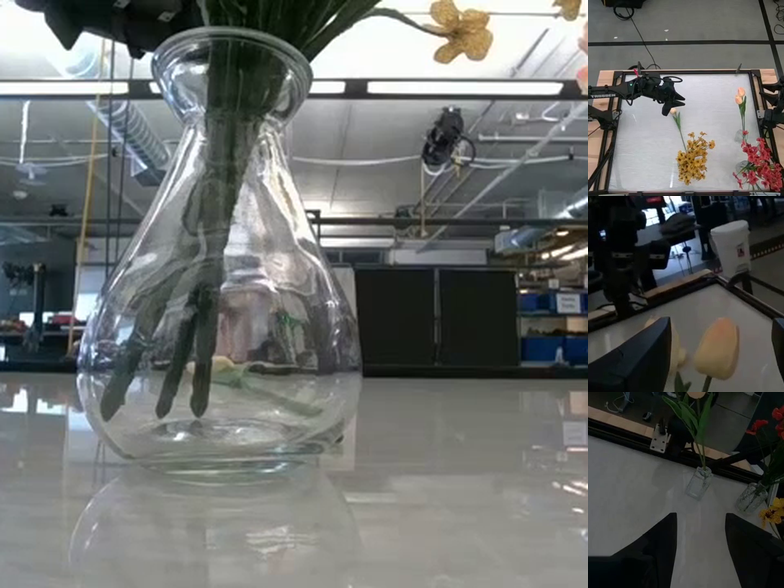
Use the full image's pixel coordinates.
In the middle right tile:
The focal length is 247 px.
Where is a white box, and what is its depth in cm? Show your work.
Location: (730, 246)
Edge pixels: (717, 254), (748, 243)
Span in the image = √((748 - 717)² + (254 - 243)²) = 33 px
True span ≈ 39.9 cm
Distance from the camera = focal length · true span / span in the image = 247 · 39.9 / 33 = 298.6 cm
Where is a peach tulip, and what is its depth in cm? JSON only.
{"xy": [716, 348], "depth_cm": 17.9}
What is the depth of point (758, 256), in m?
3.517
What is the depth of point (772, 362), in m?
0.540
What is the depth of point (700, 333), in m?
0.695
